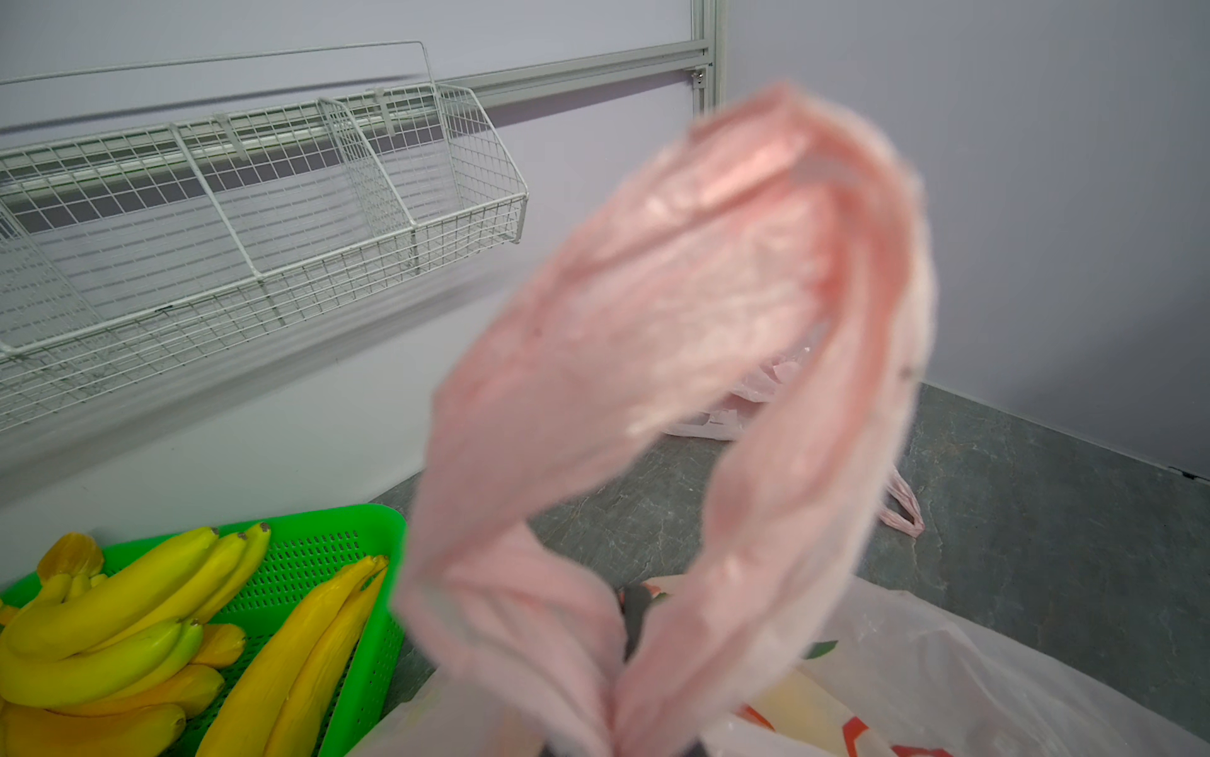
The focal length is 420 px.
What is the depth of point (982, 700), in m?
0.290
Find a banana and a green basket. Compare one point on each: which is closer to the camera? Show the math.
Banana: at (128, 592), depth ≈ 30.6 cm
Green basket: at (325, 540), depth ≈ 39.4 cm
Compare the depths: 30.6 < 39.4
Answer: banana
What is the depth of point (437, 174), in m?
0.491
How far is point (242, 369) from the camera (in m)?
0.440
